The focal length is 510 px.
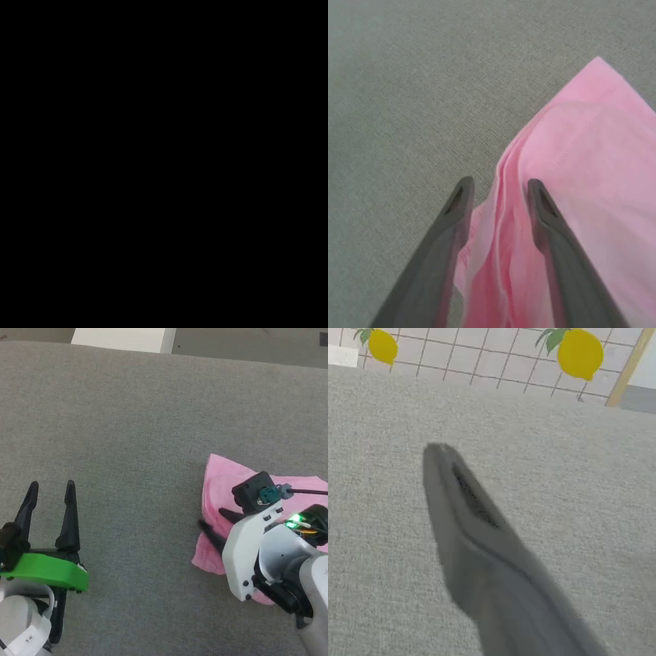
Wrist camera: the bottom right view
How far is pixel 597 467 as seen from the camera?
360 millimetres

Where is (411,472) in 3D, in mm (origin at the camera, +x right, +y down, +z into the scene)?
(-44, -11, 294)

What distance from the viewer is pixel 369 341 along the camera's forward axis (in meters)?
0.877

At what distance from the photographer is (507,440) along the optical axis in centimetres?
35.6

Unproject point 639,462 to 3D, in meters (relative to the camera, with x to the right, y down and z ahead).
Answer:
(0.091, -0.021, 0.381)

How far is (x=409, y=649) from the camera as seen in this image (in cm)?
21.1

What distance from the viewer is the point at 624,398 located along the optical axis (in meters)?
1.197

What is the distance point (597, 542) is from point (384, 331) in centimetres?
68.9

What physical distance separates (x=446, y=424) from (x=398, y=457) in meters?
0.059

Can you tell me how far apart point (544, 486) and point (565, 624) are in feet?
0.800

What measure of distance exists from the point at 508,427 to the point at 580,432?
0.055 meters

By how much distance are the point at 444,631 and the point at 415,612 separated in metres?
0.014

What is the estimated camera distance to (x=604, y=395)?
1.019 m

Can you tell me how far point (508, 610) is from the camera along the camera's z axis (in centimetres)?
8.4

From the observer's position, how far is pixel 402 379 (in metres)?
0.393

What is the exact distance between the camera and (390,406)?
0.352m

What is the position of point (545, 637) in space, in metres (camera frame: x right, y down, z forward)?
(0.007, 0.020, 0.080)

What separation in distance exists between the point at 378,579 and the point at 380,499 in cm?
5.2
